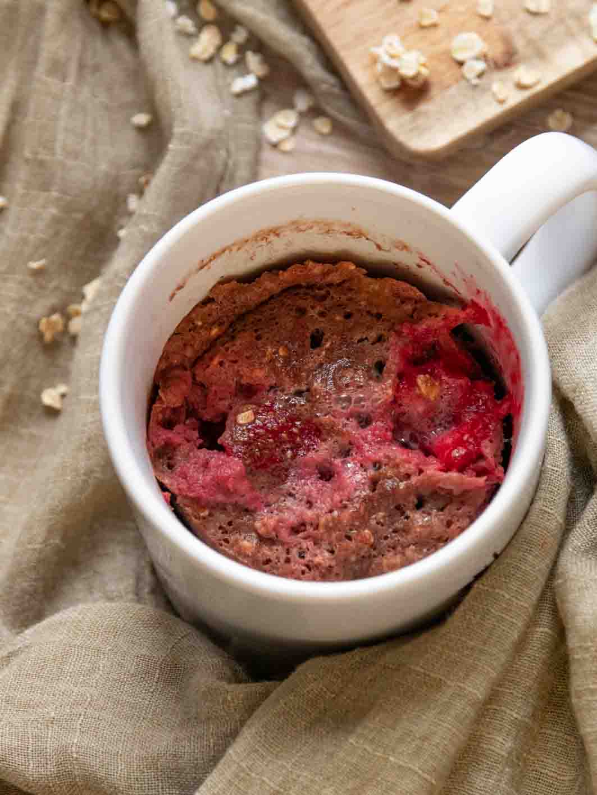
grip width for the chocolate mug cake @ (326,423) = 71 mm
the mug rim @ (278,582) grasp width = 83 mm
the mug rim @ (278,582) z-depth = 302 mm
